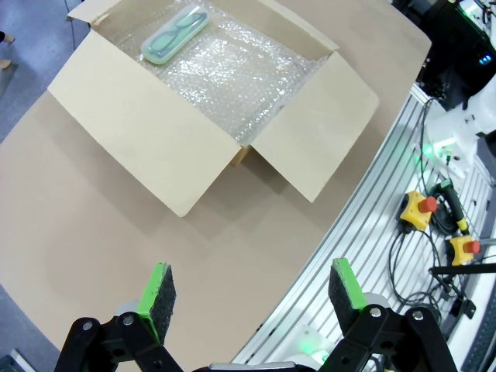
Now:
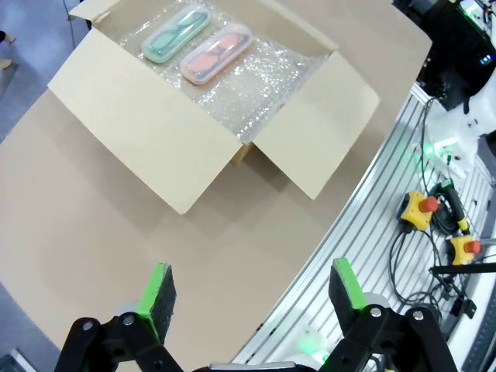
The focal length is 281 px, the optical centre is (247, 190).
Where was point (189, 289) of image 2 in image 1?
[189, 290]
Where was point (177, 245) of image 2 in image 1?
[177, 246]
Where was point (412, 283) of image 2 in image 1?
[412, 283]
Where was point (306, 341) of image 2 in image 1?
[306, 341]
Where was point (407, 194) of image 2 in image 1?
[406, 194]
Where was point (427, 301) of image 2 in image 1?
[426, 301]
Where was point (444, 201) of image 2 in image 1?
[443, 201]
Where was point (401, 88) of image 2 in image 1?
[400, 89]
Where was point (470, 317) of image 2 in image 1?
[470, 317]
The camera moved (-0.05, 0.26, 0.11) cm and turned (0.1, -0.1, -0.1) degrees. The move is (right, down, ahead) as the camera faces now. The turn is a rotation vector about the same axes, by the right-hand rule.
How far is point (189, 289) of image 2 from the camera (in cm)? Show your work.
Same point in image 1: (189, 290)
Lens distortion: too large to triangulate
Depth ≈ 42.1 cm
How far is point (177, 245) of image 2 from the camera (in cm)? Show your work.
Same point in image 1: (177, 246)
Lens distortion: small
Corrected for the turn = (177, 246) rotated by (-0.1, 0.1, 0.1) degrees = (177, 246)
Shift in y = 246 − 245 = 1 px, too small to triangulate
Depth ≈ 43.2 cm
